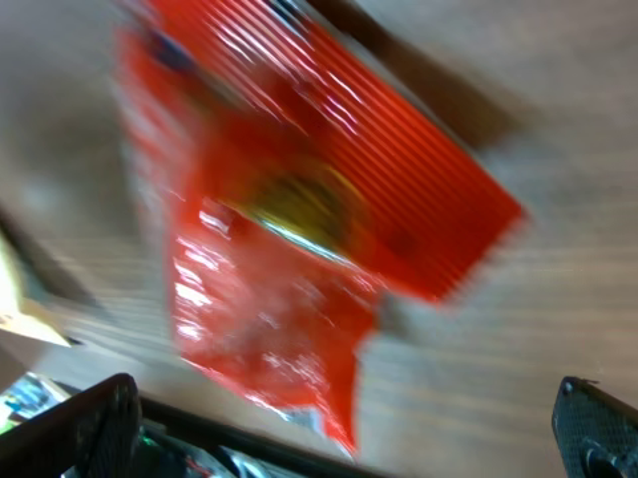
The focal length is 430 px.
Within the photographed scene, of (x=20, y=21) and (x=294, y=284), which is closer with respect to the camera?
(x=294, y=284)

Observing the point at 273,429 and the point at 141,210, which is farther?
the point at 273,429

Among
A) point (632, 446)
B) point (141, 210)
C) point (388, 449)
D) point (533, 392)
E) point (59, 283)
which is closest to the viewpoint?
point (632, 446)

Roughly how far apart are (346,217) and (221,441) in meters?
0.367

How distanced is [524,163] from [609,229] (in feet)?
0.084

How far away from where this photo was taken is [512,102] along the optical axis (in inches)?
3.51

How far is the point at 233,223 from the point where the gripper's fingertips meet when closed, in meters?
0.048

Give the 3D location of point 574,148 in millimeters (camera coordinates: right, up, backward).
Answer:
(55, 20, -89)

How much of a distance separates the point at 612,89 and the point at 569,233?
37mm

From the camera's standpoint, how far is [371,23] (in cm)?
9.3

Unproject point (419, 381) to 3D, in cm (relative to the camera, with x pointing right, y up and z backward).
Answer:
(4.4, -6.2, -18.5)

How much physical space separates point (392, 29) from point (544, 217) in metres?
0.058

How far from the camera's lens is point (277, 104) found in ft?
0.308

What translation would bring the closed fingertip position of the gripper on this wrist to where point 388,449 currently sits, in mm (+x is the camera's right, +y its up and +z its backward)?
(36, -91, -159)

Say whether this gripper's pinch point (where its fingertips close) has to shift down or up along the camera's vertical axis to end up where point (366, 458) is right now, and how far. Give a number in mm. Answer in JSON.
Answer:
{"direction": "down", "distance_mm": 111}

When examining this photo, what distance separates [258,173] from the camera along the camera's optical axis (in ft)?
0.321

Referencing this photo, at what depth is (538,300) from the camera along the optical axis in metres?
0.122

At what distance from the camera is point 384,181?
0.091 metres

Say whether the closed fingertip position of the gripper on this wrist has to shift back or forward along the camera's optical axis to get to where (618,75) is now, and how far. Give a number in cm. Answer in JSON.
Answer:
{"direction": "back", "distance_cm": 1.8}

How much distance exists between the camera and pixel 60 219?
25.6 cm

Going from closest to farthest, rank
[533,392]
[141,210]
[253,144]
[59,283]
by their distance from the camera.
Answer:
[253,144] → [533,392] → [141,210] → [59,283]

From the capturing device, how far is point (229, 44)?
9.4 centimetres

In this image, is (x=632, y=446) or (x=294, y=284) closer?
(x=632, y=446)

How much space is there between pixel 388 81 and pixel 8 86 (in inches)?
6.65

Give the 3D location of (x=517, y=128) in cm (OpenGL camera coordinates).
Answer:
(4.4, 2.5, -9.2)

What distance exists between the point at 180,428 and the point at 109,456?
385 mm

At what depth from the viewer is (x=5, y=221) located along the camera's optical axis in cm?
30.5
